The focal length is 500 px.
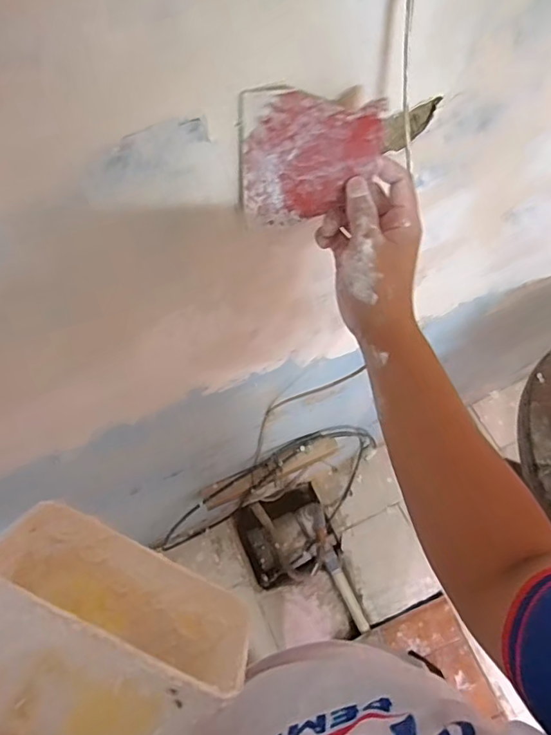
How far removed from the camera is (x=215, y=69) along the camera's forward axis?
324 millimetres

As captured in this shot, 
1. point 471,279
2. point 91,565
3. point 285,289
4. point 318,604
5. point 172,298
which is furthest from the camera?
point 318,604

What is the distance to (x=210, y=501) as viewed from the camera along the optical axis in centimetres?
119.8

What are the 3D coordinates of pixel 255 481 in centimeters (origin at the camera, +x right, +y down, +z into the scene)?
(-4.7, 26.5, 116.8)

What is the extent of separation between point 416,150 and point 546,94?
139 millimetres

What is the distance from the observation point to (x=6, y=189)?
32.3 cm

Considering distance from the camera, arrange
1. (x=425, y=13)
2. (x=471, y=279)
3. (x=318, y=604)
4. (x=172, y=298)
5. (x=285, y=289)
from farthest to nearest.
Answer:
(x=318, y=604) > (x=471, y=279) > (x=285, y=289) > (x=172, y=298) > (x=425, y=13)

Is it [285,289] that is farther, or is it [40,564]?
[285,289]

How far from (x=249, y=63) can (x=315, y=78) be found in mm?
57

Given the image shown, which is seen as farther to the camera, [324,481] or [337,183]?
[324,481]

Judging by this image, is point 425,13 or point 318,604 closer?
point 425,13

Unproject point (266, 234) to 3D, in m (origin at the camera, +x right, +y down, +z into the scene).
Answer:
(-0.009, -0.130, 0.489)

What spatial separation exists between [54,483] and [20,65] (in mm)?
643

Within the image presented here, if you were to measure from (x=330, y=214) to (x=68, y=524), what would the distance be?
0.35 metres

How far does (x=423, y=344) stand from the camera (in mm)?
413

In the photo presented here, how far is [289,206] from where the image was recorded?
1.420 feet

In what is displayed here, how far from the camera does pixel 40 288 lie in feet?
1.40

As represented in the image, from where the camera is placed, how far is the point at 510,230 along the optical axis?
720 millimetres

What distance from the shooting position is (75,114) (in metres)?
0.30

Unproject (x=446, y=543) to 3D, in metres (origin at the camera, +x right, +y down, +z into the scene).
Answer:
(0.138, 0.142, 0.404)

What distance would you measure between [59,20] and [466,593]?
1.534 ft

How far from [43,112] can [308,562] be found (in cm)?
135.9

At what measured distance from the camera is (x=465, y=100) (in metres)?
0.45
